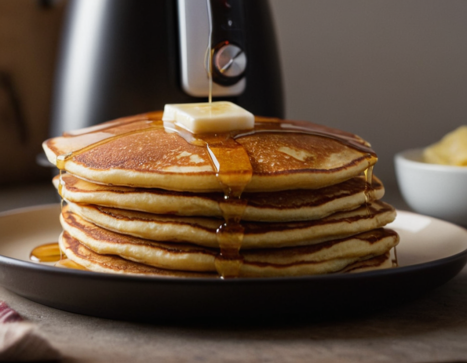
Question: At what distance from the camera does the top pancake at (194, 163) appear? Answer in a sentence.
Answer: The distance between the lens and the top pancake at (194, 163) is 36.4 cm.

Question: What depth would a depth sensor at the camera report for the melting butter at (209, 116)? Answer in a sentence.
Answer: Measured from the camera, the melting butter at (209, 116) is 39.3 cm away.

Question: How far is the melting butter at (209, 116) located from the top pancake at (194, 163)? Answer in a sentence.
Answer: As the crow flies, the melting butter at (209, 116) to the top pancake at (194, 163) is 3.5 cm.

Question: Can you measure the fluffy pancake layer at (210, 254) to the spot at pixel (126, 248)? Answer in a sentence.
Answer: The vector from the fluffy pancake layer at (210, 254) to the spot at pixel (126, 248) has a length of 3.4 cm.

